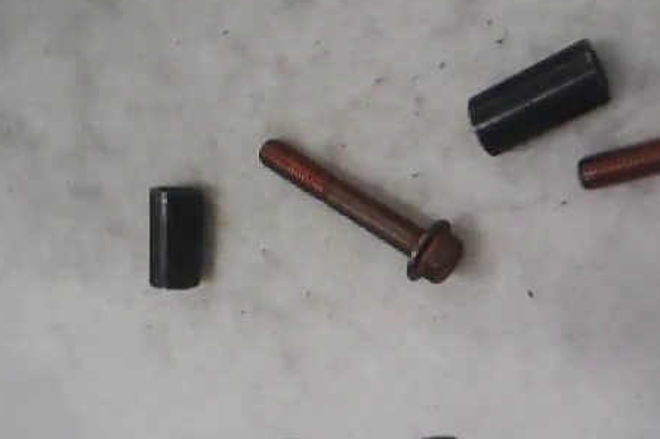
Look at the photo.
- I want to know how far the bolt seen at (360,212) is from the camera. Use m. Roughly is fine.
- 0.22 metres.
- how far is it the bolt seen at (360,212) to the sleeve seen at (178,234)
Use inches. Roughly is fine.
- 3 inches.
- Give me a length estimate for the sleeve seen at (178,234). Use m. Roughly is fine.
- 0.04 metres.
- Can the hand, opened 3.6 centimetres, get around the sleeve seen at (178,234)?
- Yes.
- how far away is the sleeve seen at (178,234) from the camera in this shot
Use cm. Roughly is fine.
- 25 centimetres.
